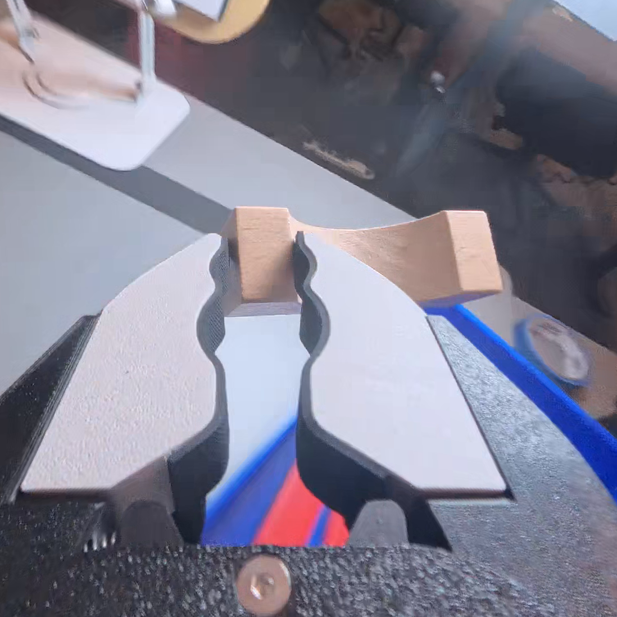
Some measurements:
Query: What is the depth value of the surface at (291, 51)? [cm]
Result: ~214.7 centimeters
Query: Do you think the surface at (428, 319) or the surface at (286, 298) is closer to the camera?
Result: the surface at (428, 319)
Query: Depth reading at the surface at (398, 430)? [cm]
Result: ~7.5 centimeters
